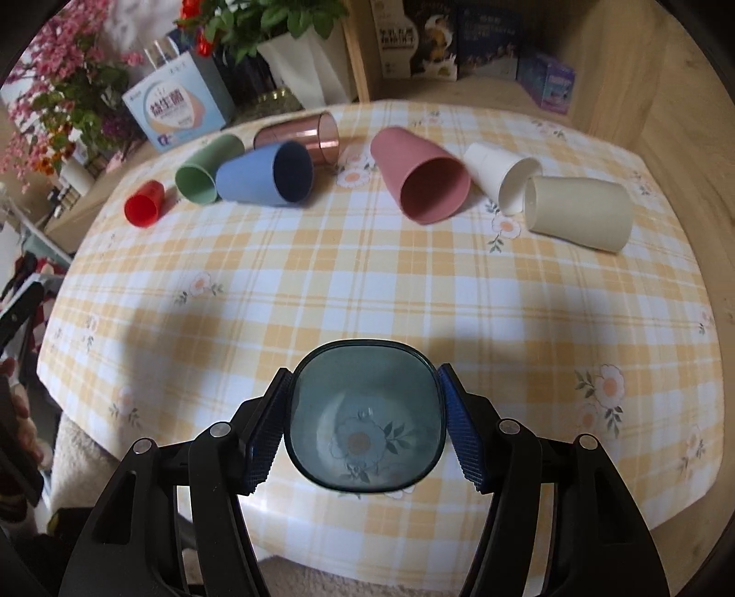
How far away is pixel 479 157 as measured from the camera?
231mm

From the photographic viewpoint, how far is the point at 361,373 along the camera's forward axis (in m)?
0.102

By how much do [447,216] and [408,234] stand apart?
4.3cm

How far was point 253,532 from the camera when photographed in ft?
0.517

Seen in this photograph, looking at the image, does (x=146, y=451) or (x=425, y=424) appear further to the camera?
(x=425, y=424)

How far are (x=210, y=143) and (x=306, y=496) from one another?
432mm

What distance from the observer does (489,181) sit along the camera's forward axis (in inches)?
8.86

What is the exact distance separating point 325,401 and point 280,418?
0.018 m

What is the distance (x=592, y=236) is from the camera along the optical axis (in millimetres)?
193

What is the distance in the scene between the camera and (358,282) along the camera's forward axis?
0.790 feet

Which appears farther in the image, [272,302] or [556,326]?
[272,302]

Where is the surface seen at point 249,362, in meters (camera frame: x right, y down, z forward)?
(-0.095, 0.048, 0.223)

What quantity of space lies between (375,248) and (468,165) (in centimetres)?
13.1

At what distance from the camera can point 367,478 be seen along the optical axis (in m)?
0.084

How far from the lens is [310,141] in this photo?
27.4 cm

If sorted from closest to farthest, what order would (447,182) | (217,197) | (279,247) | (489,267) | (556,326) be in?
(556,326) < (489,267) < (447,182) < (279,247) < (217,197)

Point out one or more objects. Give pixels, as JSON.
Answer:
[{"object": "clear dark teal cup", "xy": [365, 413]}]

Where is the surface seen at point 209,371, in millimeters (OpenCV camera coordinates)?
(-138, 60, 225)
